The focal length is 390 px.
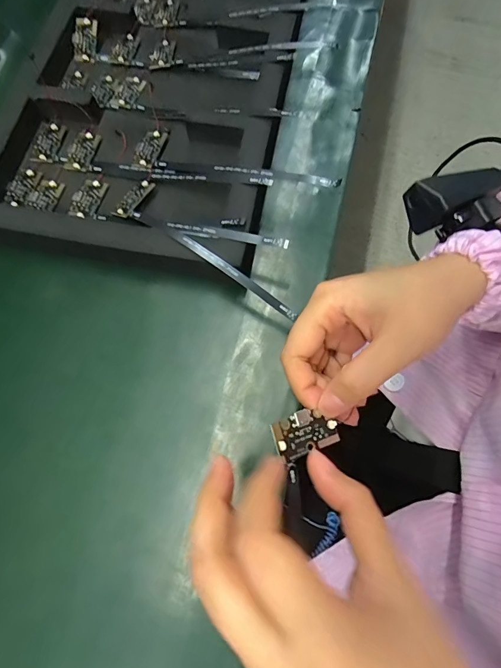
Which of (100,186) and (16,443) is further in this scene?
(100,186)

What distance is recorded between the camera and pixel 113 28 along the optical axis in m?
0.345

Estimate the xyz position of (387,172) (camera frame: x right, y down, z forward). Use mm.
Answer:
(448, -530, 1208)

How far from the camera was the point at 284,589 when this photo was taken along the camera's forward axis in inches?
5.62

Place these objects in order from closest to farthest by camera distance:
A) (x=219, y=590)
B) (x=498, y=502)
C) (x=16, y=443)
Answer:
(x=219, y=590) < (x=498, y=502) < (x=16, y=443)

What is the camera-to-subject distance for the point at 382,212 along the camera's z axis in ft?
3.803

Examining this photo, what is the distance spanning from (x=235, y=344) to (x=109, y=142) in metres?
0.205

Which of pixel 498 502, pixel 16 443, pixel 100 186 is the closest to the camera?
pixel 498 502

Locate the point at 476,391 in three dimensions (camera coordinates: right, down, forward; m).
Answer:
(0.194, 0.048, 0.329)

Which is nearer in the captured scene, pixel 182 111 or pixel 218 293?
pixel 218 293

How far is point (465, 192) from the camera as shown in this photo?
23.8 centimetres

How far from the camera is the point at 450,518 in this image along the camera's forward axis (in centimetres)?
32.1

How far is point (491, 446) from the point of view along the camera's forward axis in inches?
10.16

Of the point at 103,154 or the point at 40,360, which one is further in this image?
the point at 103,154

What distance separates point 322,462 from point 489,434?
14.6 centimetres

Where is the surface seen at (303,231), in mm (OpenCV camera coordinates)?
(43, -84, 306)

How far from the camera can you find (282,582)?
0.144 meters

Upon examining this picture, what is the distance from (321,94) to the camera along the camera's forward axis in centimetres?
35.1

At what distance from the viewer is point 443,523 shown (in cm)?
32.9

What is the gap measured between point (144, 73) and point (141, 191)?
0.432ft

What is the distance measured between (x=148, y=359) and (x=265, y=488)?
0.145m

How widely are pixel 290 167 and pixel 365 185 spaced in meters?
0.943

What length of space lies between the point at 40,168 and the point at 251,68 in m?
0.200
